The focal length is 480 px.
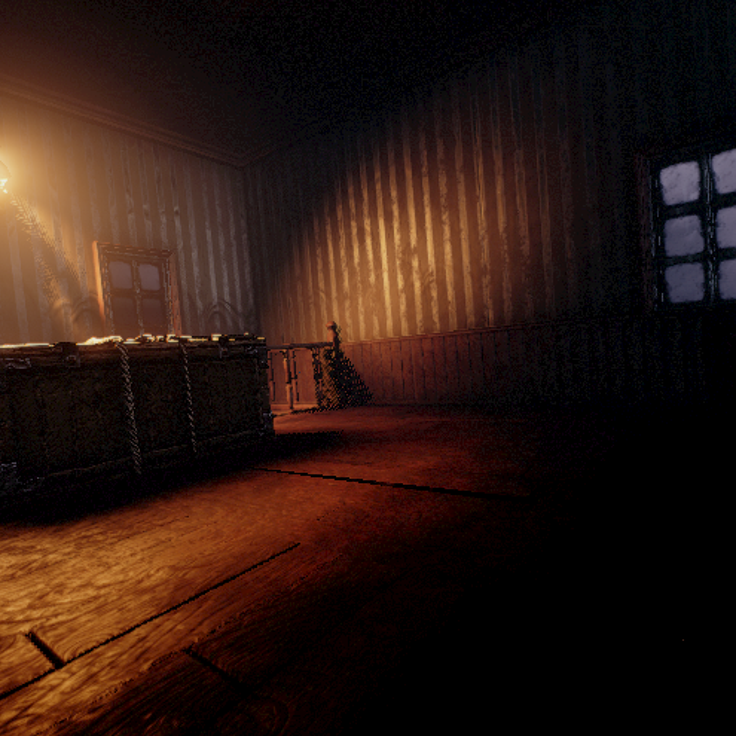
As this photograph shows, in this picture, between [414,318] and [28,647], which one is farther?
[414,318]

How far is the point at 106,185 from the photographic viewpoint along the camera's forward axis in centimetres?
590

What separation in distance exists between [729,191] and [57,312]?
51.0ft

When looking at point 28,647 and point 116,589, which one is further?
point 116,589

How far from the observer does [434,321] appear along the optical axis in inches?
227

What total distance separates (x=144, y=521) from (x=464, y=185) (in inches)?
187

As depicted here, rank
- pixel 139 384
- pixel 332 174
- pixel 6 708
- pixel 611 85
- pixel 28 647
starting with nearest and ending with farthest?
1. pixel 6 708
2. pixel 28 647
3. pixel 139 384
4. pixel 611 85
5. pixel 332 174

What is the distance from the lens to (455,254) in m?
5.54

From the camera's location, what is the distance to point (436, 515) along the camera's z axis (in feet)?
6.43

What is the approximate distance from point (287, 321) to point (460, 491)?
216 inches

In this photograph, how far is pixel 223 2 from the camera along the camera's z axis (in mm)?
4341

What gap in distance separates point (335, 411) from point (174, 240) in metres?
3.31

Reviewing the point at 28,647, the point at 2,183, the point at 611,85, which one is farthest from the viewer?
the point at 2,183

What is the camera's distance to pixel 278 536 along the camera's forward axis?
1.86 m

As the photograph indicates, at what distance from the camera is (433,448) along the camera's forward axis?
3.28 m

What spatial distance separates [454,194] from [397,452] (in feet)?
11.5

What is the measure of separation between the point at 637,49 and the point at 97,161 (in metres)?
5.91

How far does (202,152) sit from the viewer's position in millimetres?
6944

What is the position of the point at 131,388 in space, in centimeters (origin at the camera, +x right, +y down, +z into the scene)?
(-157, 14, 313)

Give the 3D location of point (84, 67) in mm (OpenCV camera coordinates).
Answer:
(-3012, -3170, 5049)

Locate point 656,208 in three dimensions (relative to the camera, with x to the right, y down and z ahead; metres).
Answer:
(2.59, -1.42, 4.36)

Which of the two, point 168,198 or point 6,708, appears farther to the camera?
point 168,198

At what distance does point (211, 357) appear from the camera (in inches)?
145
